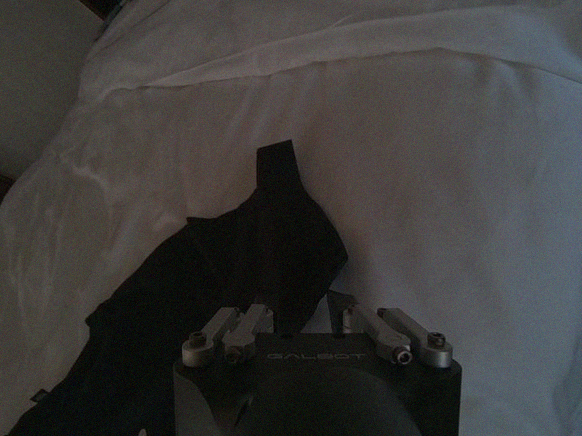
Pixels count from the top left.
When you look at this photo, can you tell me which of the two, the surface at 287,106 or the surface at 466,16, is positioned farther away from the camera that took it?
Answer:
The surface at 287,106 is further.
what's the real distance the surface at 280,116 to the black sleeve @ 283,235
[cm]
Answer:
My estimate is 16.6 centimeters.
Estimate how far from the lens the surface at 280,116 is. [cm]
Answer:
I'd say 38.8 centimeters.
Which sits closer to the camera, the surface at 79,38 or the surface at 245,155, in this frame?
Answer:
It's the surface at 245,155.
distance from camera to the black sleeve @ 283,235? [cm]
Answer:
The camera is 28.0 centimeters from the black sleeve @ 283,235.
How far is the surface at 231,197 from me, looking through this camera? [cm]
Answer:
38.8 centimeters.
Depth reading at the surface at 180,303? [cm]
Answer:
It's 35.4 centimeters away.
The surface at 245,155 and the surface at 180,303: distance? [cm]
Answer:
About 17.2 centimeters.
